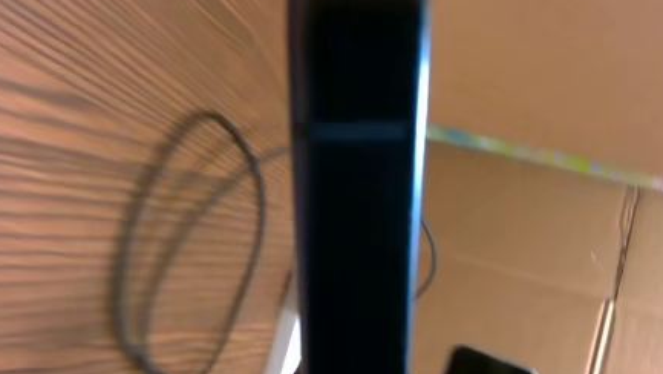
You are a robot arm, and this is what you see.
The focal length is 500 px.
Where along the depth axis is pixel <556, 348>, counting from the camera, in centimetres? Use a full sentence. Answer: The camera is separated from pixel <556, 348> by 87.2 cm.
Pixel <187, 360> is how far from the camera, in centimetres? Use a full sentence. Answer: Pixel <187, 360> sits 38.8 cm from the camera.
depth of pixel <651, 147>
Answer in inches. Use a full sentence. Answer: Looking through the camera, pixel <651, 147> is about 30.0 in away.
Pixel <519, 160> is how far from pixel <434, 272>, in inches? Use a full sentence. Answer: Pixel <519, 160> lies at a distance from pixel <434, 272> of about 10.9 in.
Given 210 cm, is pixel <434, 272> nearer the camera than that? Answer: Yes
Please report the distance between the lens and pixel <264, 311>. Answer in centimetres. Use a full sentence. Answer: The camera is separated from pixel <264, 311> by 51.8 cm.
